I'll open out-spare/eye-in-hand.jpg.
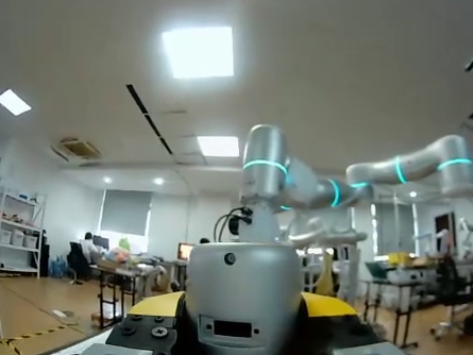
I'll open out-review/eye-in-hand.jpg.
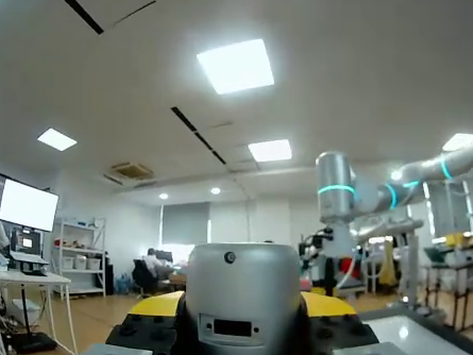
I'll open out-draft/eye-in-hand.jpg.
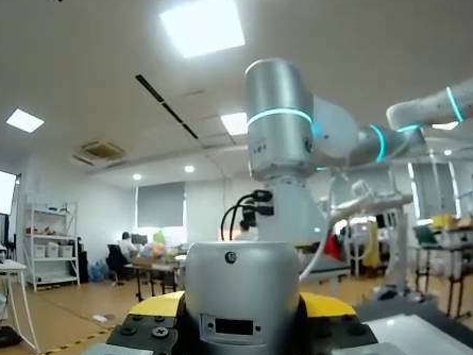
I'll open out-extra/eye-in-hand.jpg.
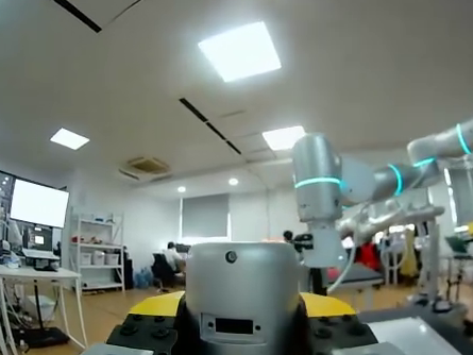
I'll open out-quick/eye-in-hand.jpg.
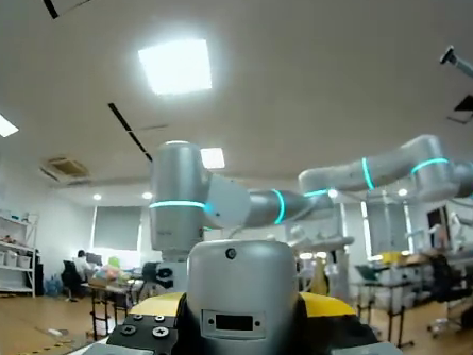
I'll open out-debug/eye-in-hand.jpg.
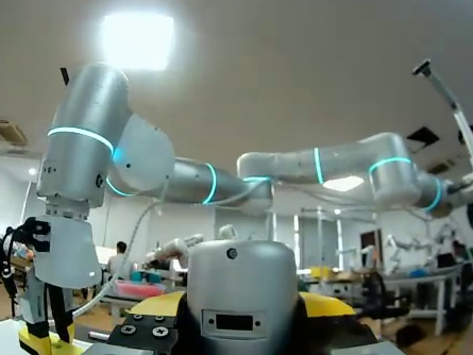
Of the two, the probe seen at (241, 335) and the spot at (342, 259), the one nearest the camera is the probe seen at (241, 335).
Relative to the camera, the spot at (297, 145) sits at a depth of 3.08 m.
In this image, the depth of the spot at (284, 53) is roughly 1.76 m.
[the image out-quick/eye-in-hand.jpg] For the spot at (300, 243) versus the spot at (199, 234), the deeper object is the spot at (300, 243).
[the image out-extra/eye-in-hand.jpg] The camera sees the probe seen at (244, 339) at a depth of 0.07 m.
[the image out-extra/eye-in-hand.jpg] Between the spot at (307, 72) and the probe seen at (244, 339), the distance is 2.44 m.
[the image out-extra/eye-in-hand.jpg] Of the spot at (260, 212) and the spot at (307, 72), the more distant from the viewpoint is the spot at (260, 212).
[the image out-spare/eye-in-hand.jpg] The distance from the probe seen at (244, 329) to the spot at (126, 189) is 5.72 m.
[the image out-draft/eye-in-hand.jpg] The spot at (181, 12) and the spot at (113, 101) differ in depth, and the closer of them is the spot at (181, 12).
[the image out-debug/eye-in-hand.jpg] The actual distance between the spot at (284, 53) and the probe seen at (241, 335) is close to 2.09 m.
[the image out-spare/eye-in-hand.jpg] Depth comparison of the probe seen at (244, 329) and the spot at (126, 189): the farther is the spot at (126, 189).
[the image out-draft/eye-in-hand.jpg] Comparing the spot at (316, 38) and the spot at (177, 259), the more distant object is the spot at (177, 259).
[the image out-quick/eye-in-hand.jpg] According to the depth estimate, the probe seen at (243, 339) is 0.07 m from the camera.
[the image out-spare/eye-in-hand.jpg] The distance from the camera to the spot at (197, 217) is 4.94 m.
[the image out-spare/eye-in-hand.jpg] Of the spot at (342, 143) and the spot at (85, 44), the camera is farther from the spot at (342, 143).
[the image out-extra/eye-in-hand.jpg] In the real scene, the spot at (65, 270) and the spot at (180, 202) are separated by 4.57 m, point to point.
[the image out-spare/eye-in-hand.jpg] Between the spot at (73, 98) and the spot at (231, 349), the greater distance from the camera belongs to the spot at (73, 98).
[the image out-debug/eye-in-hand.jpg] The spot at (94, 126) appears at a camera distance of 0.23 m.
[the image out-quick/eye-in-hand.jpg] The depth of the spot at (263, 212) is 0.58 m.
